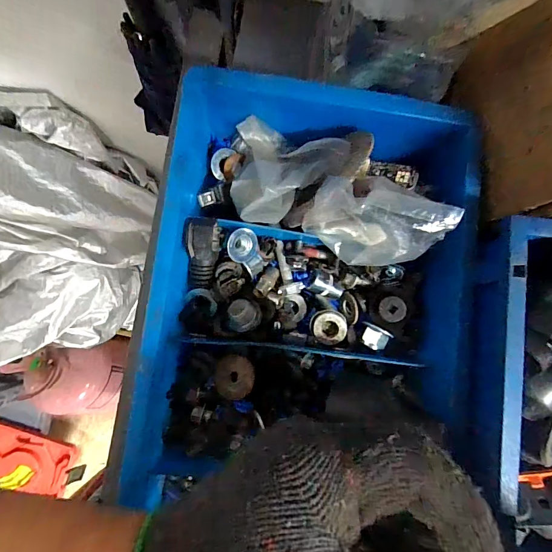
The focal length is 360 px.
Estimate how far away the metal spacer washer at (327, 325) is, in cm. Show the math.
Endpoints: (310, 328), (348, 328)
Physical size ≈ 2.8 cm
Size in the image = 348 - 310 = 38 px
Distance = focal length × physical size / size in the image = 360 × 2.8 / 38 = 26.5 cm
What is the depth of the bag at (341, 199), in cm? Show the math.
Endpoints: (236, 126), (461, 220)
Physical size ≈ 16.3 cm
Size in the image = √((461 - 236)² + (220 - 126)²) = 244 px
Distance = focal length × physical size / size in the image = 360 × 16.3 / 244 = 24.0 cm
